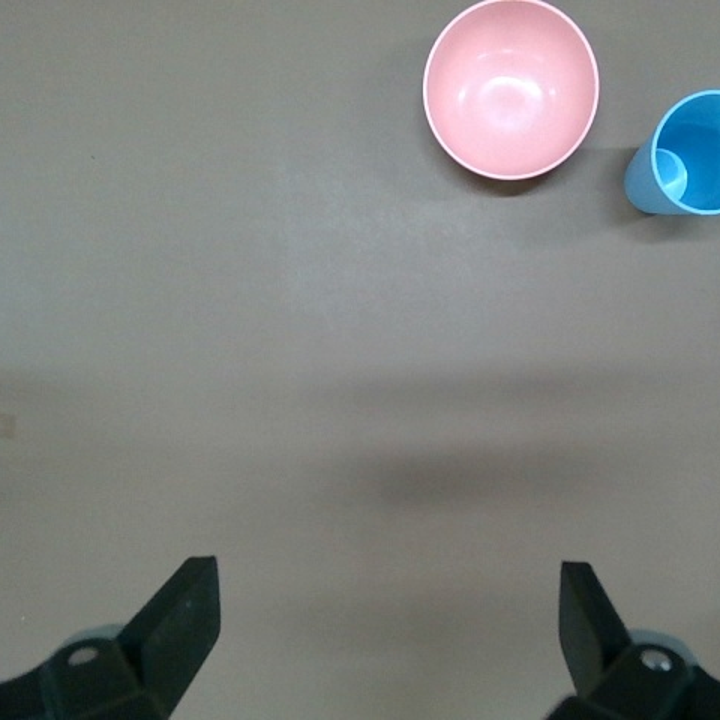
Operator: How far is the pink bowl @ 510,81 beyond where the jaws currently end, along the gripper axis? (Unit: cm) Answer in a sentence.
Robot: Looking down the gripper's axis, the fingertips are behind the pink bowl @ 510,81 by 34.6 centimeters.
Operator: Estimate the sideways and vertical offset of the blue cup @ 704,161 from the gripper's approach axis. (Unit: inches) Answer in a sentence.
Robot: To line the gripper up with the blue cup @ 704,161 in its own frame, it should move 9.2 inches right and 7.4 inches up.
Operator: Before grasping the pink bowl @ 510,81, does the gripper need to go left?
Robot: Nope
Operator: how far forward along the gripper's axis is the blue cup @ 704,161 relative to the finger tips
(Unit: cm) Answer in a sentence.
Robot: Ignoring sideways offset, the blue cup @ 704,161 is ahead of the fingertips along the gripper's axis by 32.7 centimeters.
